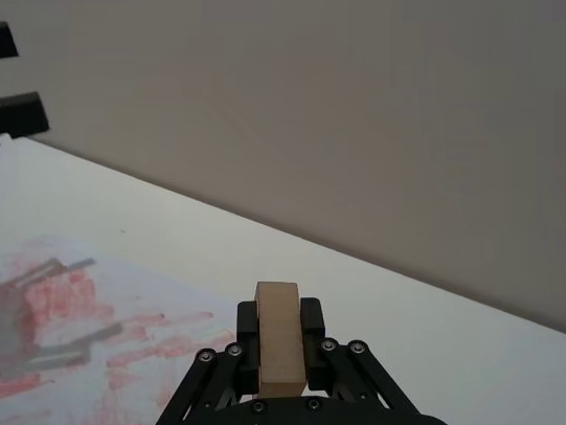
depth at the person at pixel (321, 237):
no person visible
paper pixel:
(60, 311)
